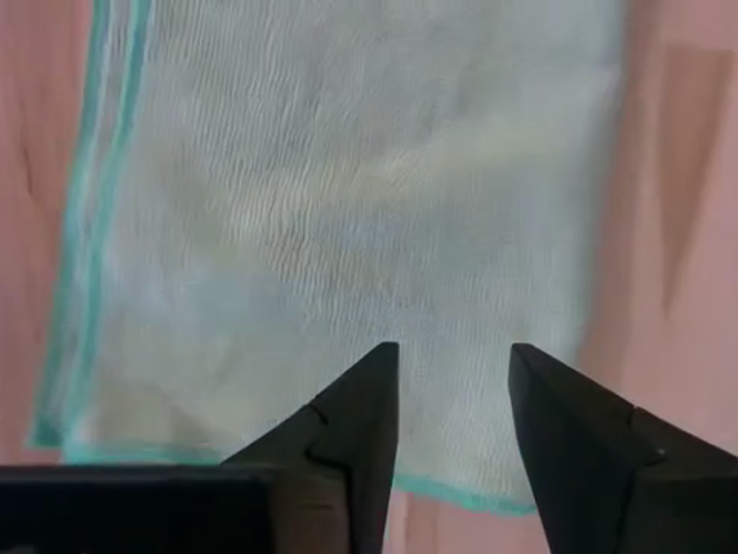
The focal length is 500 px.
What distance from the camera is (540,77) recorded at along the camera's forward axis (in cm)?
19.8

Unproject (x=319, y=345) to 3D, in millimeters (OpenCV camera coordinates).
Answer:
(-19, 27, 201)

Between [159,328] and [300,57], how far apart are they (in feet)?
0.390

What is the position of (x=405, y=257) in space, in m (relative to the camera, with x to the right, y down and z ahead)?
(0.015, -0.008, 0.200)

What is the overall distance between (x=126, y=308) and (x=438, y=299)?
4.77 inches

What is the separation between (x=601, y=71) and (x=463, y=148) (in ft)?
0.220

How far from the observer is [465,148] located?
19.9cm

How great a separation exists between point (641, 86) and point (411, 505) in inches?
7.80

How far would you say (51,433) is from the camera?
0.201m

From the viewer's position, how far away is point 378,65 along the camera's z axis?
198 mm

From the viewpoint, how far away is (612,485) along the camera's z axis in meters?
0.060

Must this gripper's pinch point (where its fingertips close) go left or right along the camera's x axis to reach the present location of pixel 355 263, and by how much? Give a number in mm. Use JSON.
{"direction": "left", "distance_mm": 25}

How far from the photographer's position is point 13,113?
0.199 meters

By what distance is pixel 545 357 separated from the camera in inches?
3.73

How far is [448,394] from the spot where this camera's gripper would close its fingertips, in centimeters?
9.8

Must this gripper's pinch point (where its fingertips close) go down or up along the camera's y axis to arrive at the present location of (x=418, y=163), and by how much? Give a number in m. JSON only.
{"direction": "up", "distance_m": 0.065}

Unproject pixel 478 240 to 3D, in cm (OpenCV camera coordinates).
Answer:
(4.5, -1.5, 20.0)

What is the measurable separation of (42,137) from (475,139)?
0.166 meters

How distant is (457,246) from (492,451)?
0.086 metres

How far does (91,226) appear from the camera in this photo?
0.200m

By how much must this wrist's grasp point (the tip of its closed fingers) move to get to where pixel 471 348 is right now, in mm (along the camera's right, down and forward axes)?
(21, 9, 93)

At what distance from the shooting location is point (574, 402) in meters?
0.074
